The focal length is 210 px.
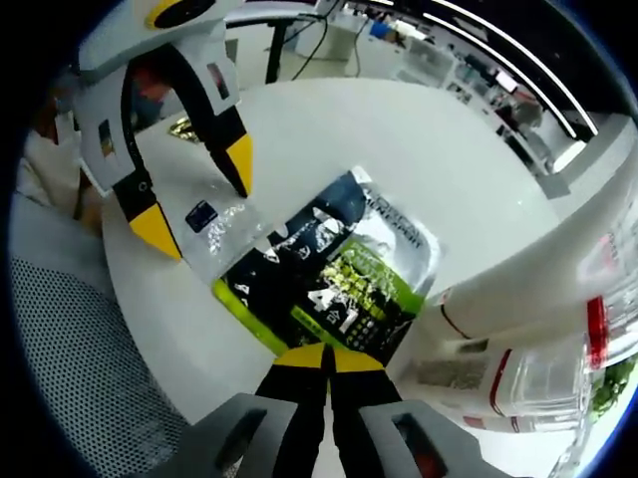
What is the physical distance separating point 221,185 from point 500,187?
47.6cm

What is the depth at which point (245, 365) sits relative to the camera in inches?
4.12

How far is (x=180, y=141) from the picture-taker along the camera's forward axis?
16.0cm

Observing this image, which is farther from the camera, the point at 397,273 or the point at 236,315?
the point at 397,273

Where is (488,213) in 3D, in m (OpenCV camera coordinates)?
(0.235, -0.053, 0.248)

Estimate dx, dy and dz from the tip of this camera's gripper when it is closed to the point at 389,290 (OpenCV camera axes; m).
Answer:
(0.030, -0.026, 0.018)

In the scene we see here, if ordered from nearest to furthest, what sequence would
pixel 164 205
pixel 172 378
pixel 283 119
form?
pixel 172 378 → pixel 164 205 → pixel 283 119

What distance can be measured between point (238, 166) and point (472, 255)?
23.6cm

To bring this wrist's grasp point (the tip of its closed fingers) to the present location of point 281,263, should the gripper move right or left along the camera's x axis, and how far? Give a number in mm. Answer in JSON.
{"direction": "left", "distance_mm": 43}

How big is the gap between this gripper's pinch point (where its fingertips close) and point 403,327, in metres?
0.040

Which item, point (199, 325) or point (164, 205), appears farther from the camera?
point (164, 205)

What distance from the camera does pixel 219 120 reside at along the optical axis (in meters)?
0.097

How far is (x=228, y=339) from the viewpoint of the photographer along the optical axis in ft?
0.356

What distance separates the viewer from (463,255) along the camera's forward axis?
0.191m

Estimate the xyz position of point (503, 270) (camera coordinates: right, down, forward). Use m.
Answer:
(0.086, 0.011, 0.080)

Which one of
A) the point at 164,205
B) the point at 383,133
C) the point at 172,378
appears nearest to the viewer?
the point at 172,378

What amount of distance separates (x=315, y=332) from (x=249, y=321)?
0.041 metres

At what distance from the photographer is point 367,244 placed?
15.7 centimetres

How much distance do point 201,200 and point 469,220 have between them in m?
0.283

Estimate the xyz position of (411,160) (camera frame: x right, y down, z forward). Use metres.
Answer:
(0.100, -0.110, 0.235)

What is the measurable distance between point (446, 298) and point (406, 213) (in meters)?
0.093

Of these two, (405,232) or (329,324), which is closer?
(329,324)

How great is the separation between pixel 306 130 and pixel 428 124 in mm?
261

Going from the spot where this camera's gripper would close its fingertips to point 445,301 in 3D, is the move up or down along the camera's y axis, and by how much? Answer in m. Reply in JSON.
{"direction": "up", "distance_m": 0.022}

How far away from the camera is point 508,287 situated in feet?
0.243

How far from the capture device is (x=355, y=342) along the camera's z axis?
125 millimetres

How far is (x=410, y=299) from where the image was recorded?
0.146 meters
